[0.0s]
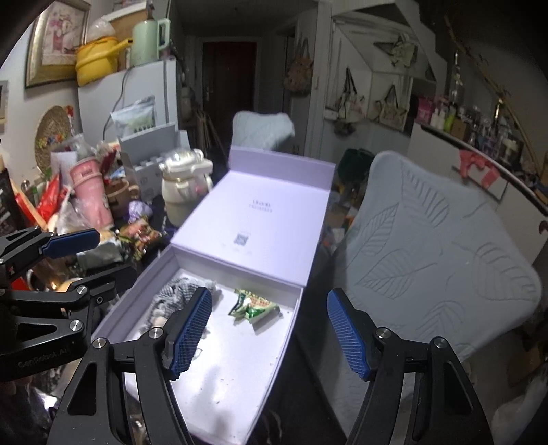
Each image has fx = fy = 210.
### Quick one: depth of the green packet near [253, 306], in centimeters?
28.3 cm

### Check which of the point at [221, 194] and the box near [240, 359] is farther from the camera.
the point at [221, 194]

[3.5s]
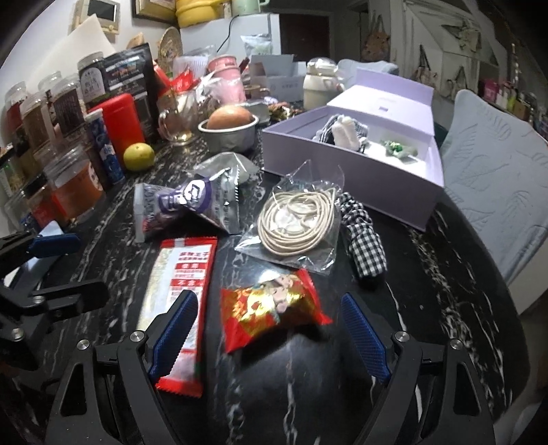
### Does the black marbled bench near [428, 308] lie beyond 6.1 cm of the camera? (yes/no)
yes

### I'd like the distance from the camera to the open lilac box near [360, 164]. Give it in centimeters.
19.3 cm

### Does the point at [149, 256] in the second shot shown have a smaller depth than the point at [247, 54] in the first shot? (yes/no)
yes

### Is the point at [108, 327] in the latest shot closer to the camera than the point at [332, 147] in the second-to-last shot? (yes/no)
yes

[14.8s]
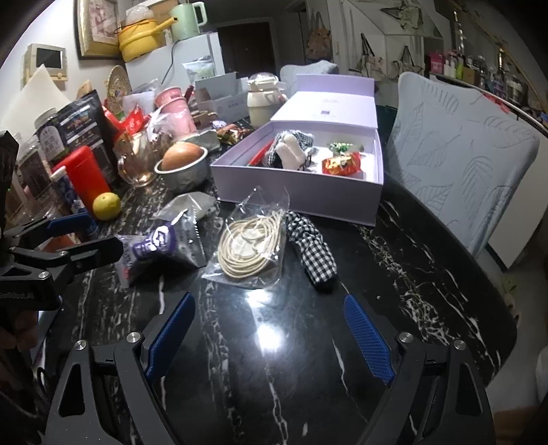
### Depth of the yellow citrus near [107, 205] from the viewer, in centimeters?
29.4 cm

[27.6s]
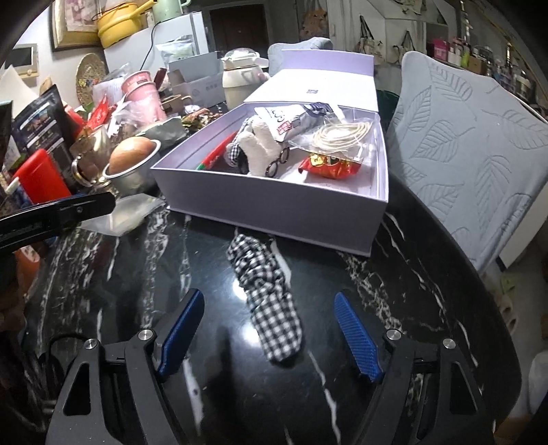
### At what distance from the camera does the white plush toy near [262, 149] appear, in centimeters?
21.2 cm

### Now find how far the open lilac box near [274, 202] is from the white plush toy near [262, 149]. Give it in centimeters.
8.6 cm

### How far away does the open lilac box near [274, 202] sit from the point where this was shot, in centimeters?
15.8 cm

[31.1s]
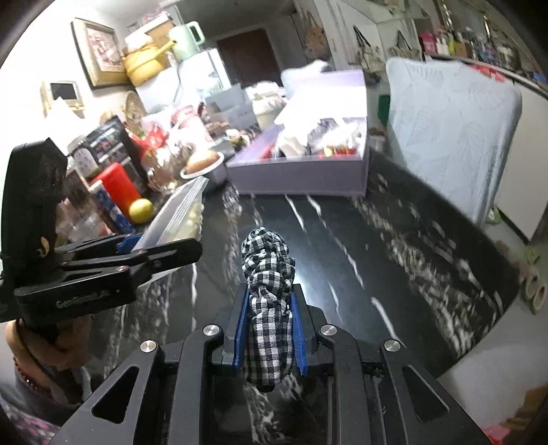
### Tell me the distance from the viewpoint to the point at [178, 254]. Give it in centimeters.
13.7 cm

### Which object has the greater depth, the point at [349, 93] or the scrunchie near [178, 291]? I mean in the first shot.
the point at [349, 93]

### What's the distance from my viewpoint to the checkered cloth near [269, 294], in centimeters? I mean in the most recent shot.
10.3 cm

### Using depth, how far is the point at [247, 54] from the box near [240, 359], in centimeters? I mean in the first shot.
397.0 cm

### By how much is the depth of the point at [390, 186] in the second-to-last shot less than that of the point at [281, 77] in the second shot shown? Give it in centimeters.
32.4 cm

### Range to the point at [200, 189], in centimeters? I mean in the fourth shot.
18.1 cm

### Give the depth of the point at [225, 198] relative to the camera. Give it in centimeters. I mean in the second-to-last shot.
17.7 cm

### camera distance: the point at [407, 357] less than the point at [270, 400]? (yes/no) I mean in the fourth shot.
yes

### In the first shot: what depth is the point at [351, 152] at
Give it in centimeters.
172.8 cm

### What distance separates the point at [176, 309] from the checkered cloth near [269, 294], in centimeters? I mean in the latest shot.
17.6 cm

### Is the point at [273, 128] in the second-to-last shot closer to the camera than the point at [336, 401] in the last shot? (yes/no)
no

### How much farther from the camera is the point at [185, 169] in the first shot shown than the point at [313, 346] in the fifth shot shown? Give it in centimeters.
28.7 cm

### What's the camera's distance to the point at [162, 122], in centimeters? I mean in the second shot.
31.0 cm

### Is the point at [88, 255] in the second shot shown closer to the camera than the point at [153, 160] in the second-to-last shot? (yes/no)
yes

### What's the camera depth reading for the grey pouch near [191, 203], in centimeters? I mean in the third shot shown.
22.7 cm

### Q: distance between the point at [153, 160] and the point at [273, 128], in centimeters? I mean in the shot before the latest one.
16.0 cm

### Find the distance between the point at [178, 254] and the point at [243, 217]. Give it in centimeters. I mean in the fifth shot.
18.4 cm

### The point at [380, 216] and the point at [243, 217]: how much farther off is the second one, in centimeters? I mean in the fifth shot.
8.0 cm

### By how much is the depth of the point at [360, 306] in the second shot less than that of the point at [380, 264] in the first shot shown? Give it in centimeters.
29.4 cm

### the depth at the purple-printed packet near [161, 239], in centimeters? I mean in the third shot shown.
19.7 cm

